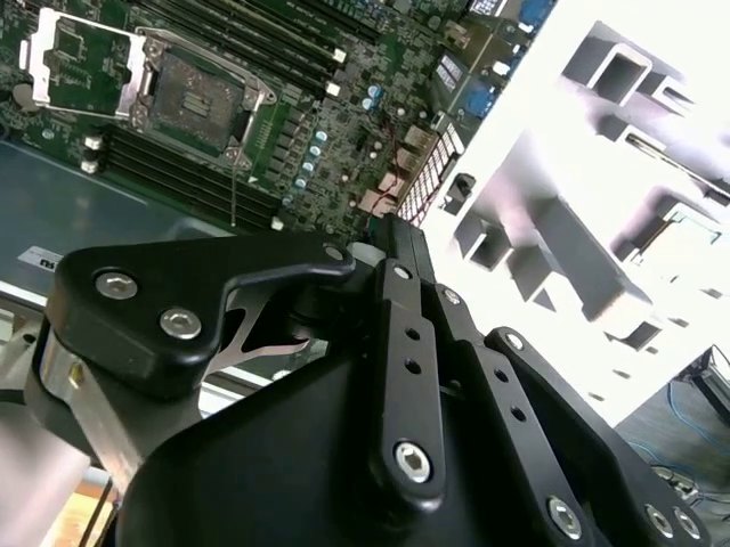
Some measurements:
The segment joining the surface at (114, 434) and the surface at (415, 181) has a length of 27.6 cm.
The image puts the surface at (326, 302) at a depth of 10.6 cm.
The depth of the surface at (662, 359) is 46.8 cm.
The camera is separated from the surface at (415, 181) by 31.7 cm.
In this photo, of the surface at (115, 214) and the surface at (424, 336), the more distant one is the surface at (115, 214).
From where the picture was taken, the surface at (183, 70) is about 31.5 cm away.
